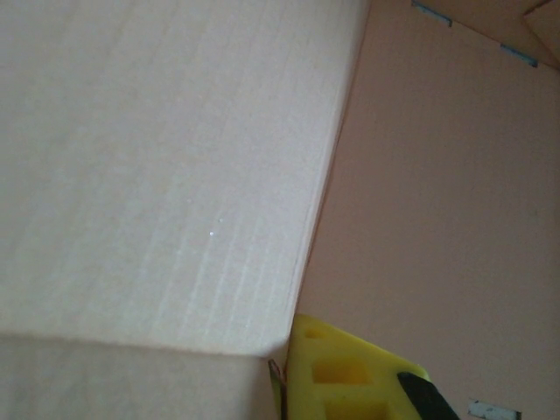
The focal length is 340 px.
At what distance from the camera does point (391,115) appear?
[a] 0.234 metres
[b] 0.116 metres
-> b
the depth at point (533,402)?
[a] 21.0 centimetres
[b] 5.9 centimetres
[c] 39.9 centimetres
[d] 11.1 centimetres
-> d
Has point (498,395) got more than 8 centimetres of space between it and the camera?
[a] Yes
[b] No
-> a
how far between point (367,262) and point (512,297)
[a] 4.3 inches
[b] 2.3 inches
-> b
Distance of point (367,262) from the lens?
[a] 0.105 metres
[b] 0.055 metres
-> a
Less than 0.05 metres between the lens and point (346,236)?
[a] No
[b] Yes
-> a
